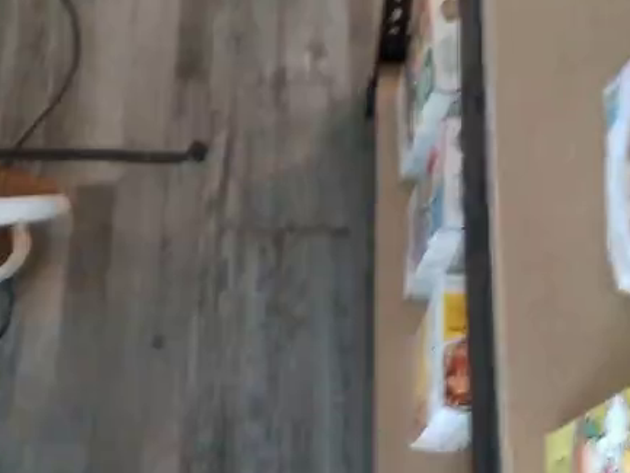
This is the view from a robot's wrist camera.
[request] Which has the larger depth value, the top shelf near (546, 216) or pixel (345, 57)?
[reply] pixel (345, 57)
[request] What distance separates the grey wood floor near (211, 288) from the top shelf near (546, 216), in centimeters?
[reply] ~80.7cm
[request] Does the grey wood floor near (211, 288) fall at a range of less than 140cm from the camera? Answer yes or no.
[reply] yes
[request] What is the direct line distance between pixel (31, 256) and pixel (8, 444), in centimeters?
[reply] ~25.1cm
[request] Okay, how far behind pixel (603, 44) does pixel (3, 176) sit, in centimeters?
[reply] ~59.5cm
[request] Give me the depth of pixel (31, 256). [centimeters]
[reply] ~116.3cm
